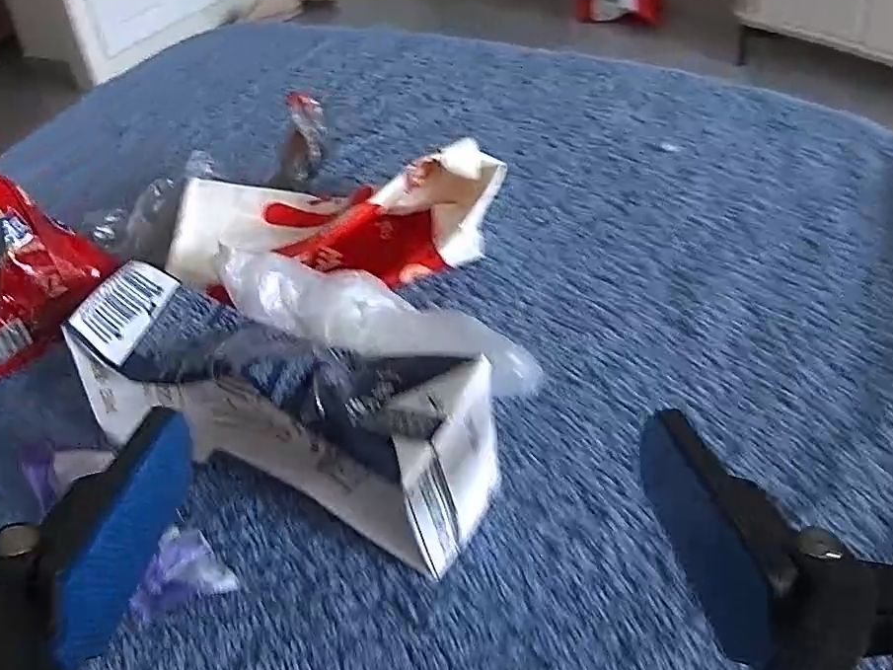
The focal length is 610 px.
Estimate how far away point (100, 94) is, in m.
0.444
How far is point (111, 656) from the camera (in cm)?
12.6
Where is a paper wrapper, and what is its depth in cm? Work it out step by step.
Location: (400, 231)
Endpoints: (170, 251), (489, 203)
Size in the image = √((489 - 170)² + (251 - 203)²) = 323 px
Actual size ≈ 11.7 cm
Depth = focal length × actual size / size in the image = 610 × 11.7 / 323 = 22.1 cm
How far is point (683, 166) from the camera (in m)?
0.255
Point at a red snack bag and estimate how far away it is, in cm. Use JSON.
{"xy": [48, 266], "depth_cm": 21.6}
